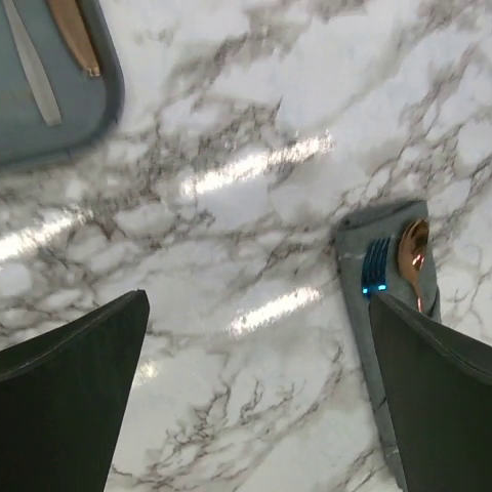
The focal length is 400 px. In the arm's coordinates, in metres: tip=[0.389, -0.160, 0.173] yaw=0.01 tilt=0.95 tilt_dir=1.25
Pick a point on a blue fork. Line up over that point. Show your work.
Blue fork: pixel (372, 276)
Going straight down, the gripper lands at: (179, 278)
Offset right in the picture ≈ 0.155 m
Offset up in the picture ≈ -0.002 m
Picture right, in the arm's axes = (cos(yaw), sin(yaw)) = (cos(0.01), sin(0.01)) = (1.000, 0.010)
Picture up, in the arm's axes = (-sin(yaw), cos(yaw)) = (-0.010, 1.000)
Move = offset right × picture right + offset up × picture up = 0.155 × (1.000, 0.010) + (-0.002) × (-0.010, 1.000) = (0.155, 0.000) m
New position = tip + move = (0.389, -0.160) + (0.155, 0.000) = (0.544, -0.160) m
Distance to move = √(0.155² + 0.000²) = 0.155 m
Lined up already (within 0.02 m)? 0.155 ≥ 0.02, so no
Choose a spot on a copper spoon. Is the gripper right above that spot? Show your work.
Copper spoon: pixel (411, 253)
Going straight down, the gripper lands at: (179, 278)
Offset right in the picture ≈ 0.188 m
Offset up in the picture ≈ 0.016 m
Picture right, in the arm's axes = (cos(yaw), sin(yaw)) = (cos(0.01), sin(0.01)) = (1.000, 0.010)
Picture up, in the arm's axes = (-sin(yaw), cos(yaw)) = (-0.010, 1.000)
Move = offset right × picture right + offset up × picture up = 0.188 × (1.000, 0.010) + 0.016 × (-0.010, 1.000) = (0.188, 0.018) m
New position = tip + move = (0.389, -0.160) + (0.188, 0.018) = (0.577, -0.142) m
Distance to move = √(0.188² + 0.018²) = 0.189 m
Lined up (within 0.02 m)? 0.189 ≥ 0.02, so no
